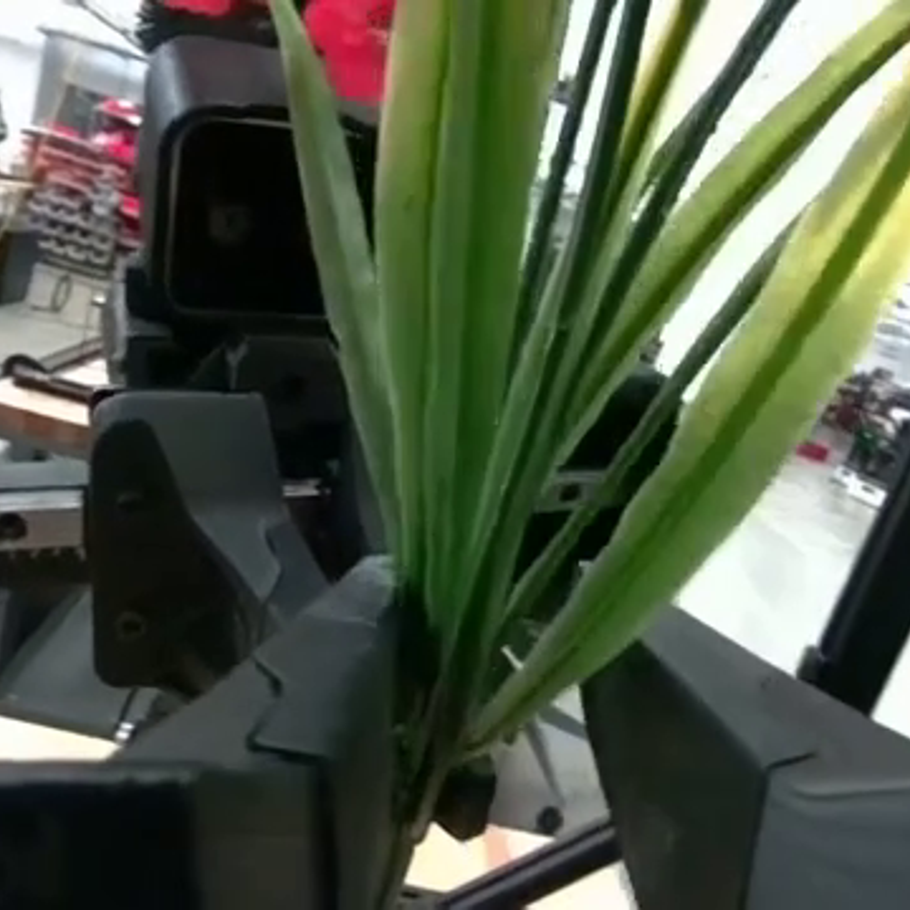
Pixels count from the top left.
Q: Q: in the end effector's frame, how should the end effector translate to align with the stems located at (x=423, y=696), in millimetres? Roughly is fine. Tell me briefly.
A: 10mm left and 6mm down, roughly.
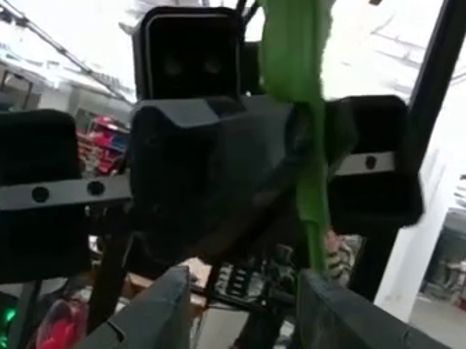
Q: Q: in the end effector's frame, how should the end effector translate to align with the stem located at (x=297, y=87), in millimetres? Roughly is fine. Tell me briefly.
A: 12mm right and 47mm up, roughly.
